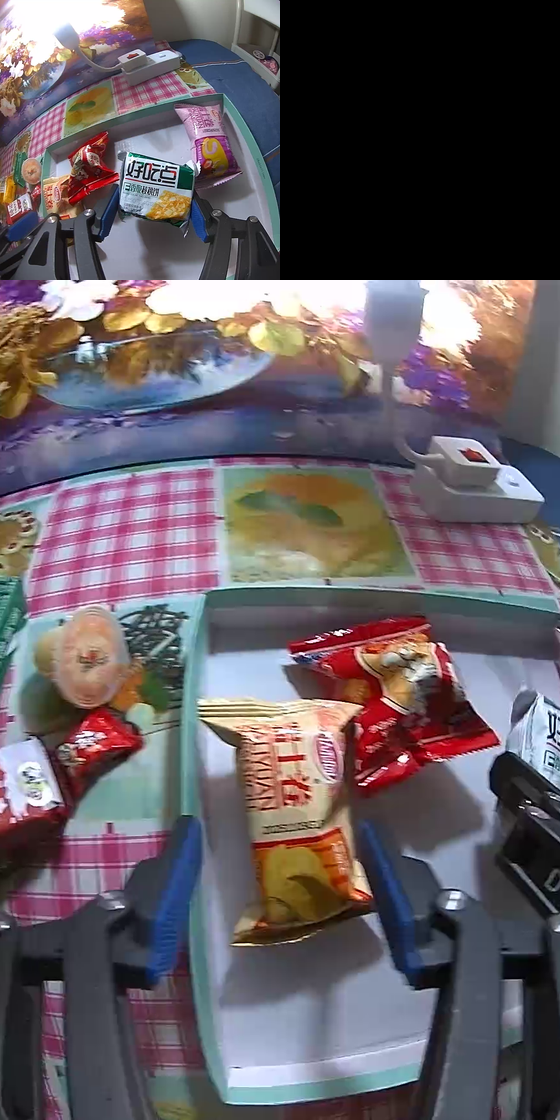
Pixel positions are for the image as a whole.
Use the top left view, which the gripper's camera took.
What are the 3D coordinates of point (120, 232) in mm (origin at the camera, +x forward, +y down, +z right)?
(128, 109, -26)

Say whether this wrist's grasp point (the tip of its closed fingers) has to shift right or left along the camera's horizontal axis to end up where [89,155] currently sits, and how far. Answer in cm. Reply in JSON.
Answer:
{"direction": "left", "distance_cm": 6.5}

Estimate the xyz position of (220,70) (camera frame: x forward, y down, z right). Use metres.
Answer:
(0.222, -0.158, 0.169)

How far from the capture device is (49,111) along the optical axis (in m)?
0.286

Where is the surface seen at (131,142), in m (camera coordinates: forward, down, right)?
(0.182, 0.004, -0.011)

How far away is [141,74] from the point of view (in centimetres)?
22.8

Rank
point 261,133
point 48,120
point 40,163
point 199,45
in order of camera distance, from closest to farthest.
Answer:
point 261,133 < point 40,163 < point 48,120 < point 199,45

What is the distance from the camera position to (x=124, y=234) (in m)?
0.126

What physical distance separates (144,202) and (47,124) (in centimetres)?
29.8

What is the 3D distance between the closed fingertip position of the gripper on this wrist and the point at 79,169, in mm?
80

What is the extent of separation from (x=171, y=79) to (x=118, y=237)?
0.270 m

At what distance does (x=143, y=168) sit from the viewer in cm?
10.3

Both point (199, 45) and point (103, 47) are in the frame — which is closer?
point (103, 47)

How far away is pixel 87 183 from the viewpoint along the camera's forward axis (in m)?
0.133

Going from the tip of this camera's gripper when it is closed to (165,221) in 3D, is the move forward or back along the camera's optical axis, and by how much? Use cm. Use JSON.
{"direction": "back", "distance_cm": 3.8}

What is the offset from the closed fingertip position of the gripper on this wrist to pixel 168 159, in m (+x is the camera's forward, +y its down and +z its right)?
(0.033, -0.024, 0.024)

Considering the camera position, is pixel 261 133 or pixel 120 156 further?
pixel 261 133

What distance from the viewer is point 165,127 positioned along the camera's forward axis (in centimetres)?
18.1

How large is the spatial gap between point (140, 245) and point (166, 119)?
0.544 feet

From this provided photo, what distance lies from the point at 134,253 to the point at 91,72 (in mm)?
339

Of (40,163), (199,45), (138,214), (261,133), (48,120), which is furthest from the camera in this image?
(199,45)

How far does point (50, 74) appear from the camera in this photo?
0.235 m

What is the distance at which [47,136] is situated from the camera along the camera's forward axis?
0.792ft

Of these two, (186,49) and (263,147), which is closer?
(263,147)

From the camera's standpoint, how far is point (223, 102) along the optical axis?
159 mm

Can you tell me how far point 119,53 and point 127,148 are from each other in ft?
0.706

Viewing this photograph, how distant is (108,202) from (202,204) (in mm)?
68
